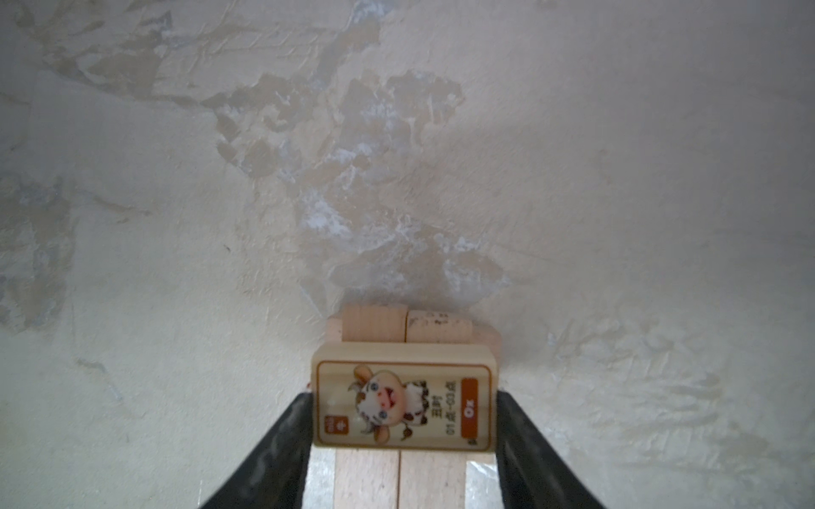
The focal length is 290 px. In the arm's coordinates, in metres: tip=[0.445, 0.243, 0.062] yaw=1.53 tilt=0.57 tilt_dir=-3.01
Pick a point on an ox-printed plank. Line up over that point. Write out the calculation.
Ox-printed plank: at (403, 403)
Spot straight below the gripper: (399, 414)
Offset right in the picture ≈ 0.002 m
Offset up in the picture ≈ 0.004 m
Picture right, in the arm's axes = (cos(yaw), sin(yaw)) = (cos(1.53), sin(1.53)) = (0.041, 0.999)
Picture up, in the arm's axes = (-sin(yaw), cos(yaw)) = (-0.999, 0.041)
Move = offset right * picture right + offset up * picture up = 0.002 * (0.041, 0.999) + 0.004 * (-0.999, 0.041) = (-0.004, 0.002) m
Goal = tip + move = (0.445, 0.243) + (-0.004, 0.002) = (0.441, 0.245) m
Distance to move = sqrt((-0.004)^2 + 0.002^2) = 0.004 m
Lined up before moving (within 0.02 m)? 0.004 < 0.02, so yes
